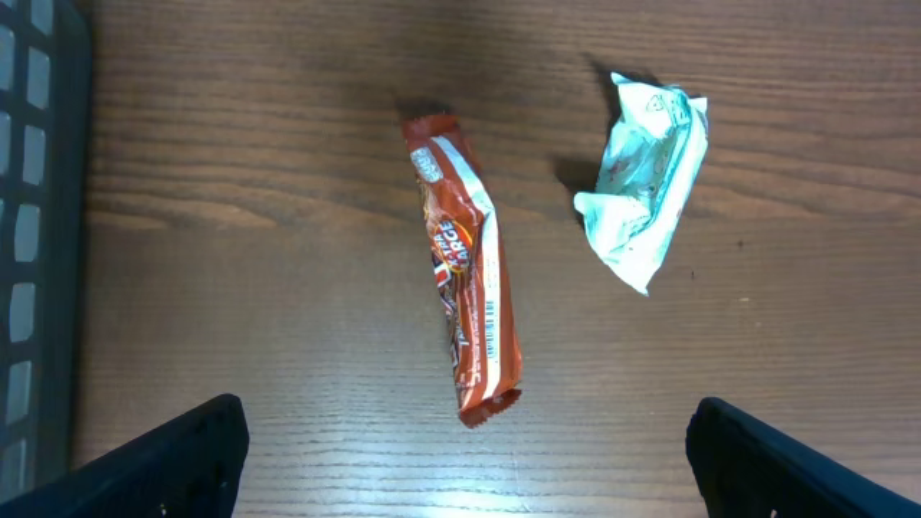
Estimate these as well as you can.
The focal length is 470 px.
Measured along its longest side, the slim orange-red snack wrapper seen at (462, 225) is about 167mm.
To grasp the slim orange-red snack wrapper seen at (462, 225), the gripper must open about 42mm.
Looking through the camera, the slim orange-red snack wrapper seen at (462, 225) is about 258mm away.
